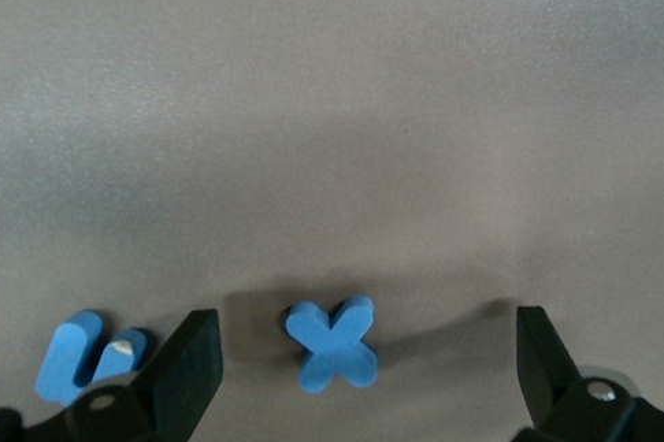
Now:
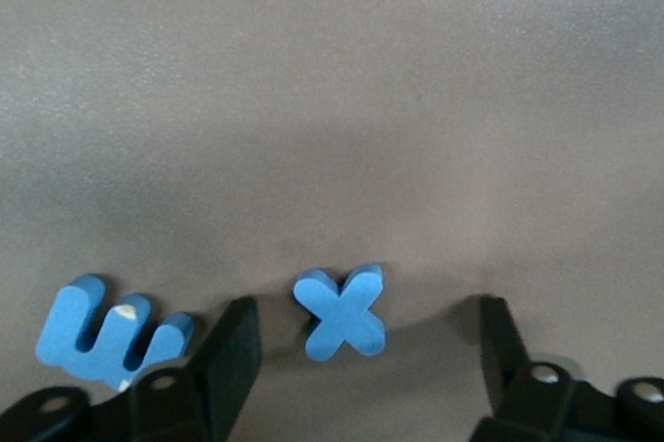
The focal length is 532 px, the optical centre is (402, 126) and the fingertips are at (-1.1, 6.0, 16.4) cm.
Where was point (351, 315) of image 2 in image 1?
[342, 349]
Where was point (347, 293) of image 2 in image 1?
[337, 327]
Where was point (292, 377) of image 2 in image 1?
[284, 405]
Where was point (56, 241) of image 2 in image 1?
[54, 278]
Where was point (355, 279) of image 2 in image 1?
[346, 313]
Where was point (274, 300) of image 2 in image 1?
[267, 332]
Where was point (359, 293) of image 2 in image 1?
[350, 326]
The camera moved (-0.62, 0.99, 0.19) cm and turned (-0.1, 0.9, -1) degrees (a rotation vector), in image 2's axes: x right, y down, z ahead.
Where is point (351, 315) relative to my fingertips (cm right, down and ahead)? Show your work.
Same point in image 1: (342, 349)
Lens distortion: small
Corrected for the turn = (342, 349) rotated by (0.1, -0.9, 1) degrees = (330, 347)
Shift in y = 347 − 315 = 32 px
Pixels from centre = 347 − 126 = 221 px
Depth = (focal length × move down − pixels from centre × move ahead) ÷ shift = (532 × 0.99 − 221 × 0.19) ÷ 32 = (526.68 − 41.99) ÷ 32 = 484.69 ÷ 32 = 15.1 cm
Right of the camera = (x − centre x) × depth ÷ focal length = (351 − 402) × 15.1 ÷ 532 = -1.4 cm
Down from the camera = (y − centre y) × depth ÷ focal length = (315 − 126) × 15.1 ÷ 532 = 5.4 cm
Offset = (right, down, depth) − fingertips = (-1.4, 5.4, 15.1) − (-1.1, 6.0, 16.4) = (-0.3, -0.6, -1.3) cm
Between the fingers? yes
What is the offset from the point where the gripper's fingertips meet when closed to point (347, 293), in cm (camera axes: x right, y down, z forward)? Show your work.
Same point in image 1: (337, 327)
Lens distortion: small
Corrected for the turn = (337, 327) rotated by (0.1, -0.9, 1) degrees = (325, 325)
Shift in y = 325 − 293 = 32 px
Pixels from centre = 325 − 126 = 199 px
Depth = (focal length × move down − pixels from centre × move ahead) ÷ shift = (532 × 0.99 − 199 × 0.19) ÷ 32 = (526.68 − 37.81) ÷ 32 = 488.87 ÷ 32 = 15.3 cm
Right of the camera = (x − centre x) × depth ÷ focal length = (347 − 402) × 15.3 ÷ 532 = -1.6 cm
Down from the camera = (y − centre y) × depth ÷ focal length = (293 − 126) × 15.3 ÷ 532 = 4.8 cm
Offset = (right, down, depth) − fingertips = (-1.6, 4.8, 15.3) − (-1.1, 6.0, 16.4) = (-0.5, -1.2, -1.1) cm
Between the fingers? maybe
